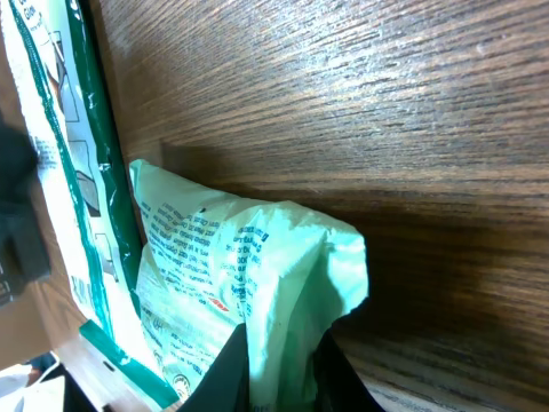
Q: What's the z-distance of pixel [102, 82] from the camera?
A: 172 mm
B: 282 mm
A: A: 172 mm
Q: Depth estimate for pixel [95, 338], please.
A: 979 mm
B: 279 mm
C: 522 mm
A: B: 279 mm
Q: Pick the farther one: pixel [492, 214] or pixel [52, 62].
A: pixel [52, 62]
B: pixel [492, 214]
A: A: pixel [52, 62]
